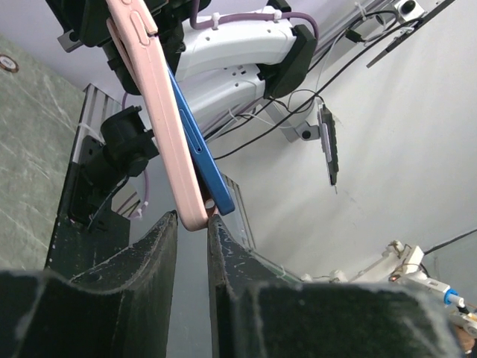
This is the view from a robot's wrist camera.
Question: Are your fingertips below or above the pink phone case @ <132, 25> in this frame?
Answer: below

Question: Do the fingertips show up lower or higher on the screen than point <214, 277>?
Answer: higher

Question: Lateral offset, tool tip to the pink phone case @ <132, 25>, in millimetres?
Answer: 23mm to the left

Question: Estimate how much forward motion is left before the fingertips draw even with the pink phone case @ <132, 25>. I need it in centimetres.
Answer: 4.7cm

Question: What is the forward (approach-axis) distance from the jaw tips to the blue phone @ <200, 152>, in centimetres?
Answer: 2.9cm

